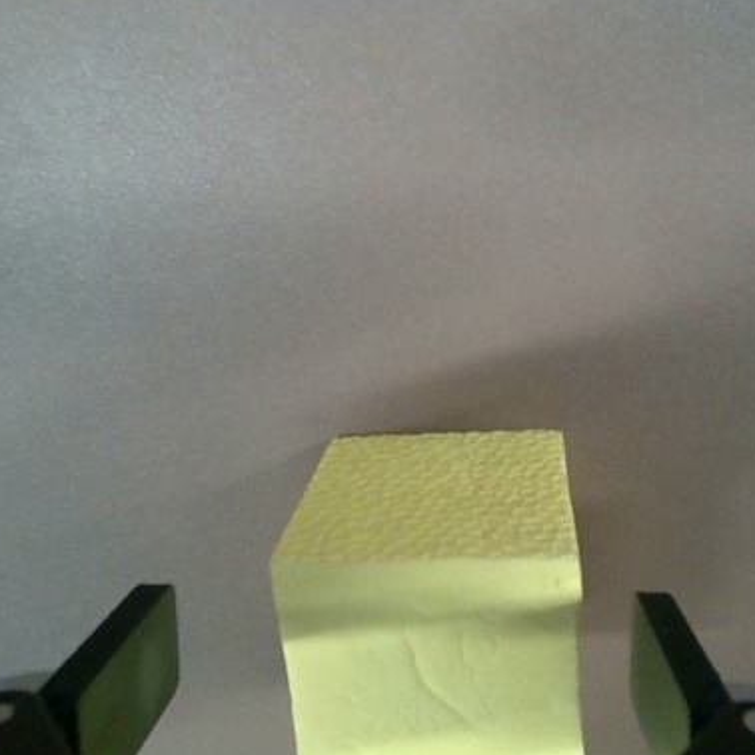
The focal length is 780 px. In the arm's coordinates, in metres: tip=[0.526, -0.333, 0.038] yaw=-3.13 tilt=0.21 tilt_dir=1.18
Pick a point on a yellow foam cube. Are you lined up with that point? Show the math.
Yellow foam cube: at (428, 560)
Going straight down, the gripper lands at: (405, 632)
Offset right in the image ≈ 0.007 m
Offset up in the image ≈ 0.026 m
Image right, in the arm's axes = (cos(yaw), sin(yaw)) = (cos(-3.13), sin(-3.13)) = (-1.000, -0.012)
Image up, in the arm's axes = (-sin(yaw), cos(yaw)) = (0.012, -1.000)
Move = offset right × image right + offset up × image up = 0.007 × (-1.000, -0.012) + 0.026 × (0.012, -1.000) = (-0.007, -0.026) m
New position = tip + move = (0.526, -0.333) + (-0.007, -0.026) = (0.519, -0.359) m
Distance to move = √((-0.007)² + (-0.026)²) = 0.027 m
Lined up (within 0.02 m)? 0.027 ≥ 0.02, so no
